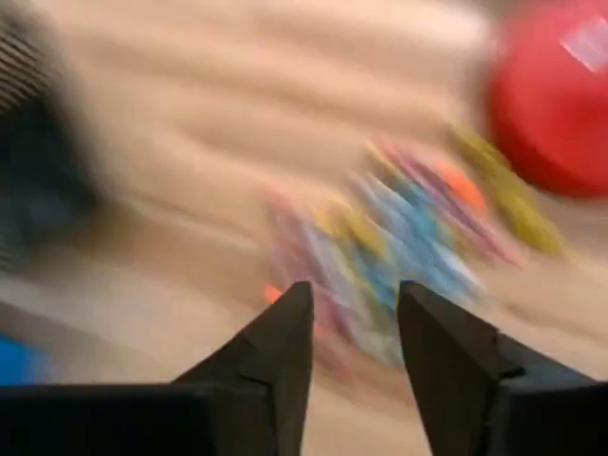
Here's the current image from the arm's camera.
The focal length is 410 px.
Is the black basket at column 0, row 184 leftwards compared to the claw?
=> yes
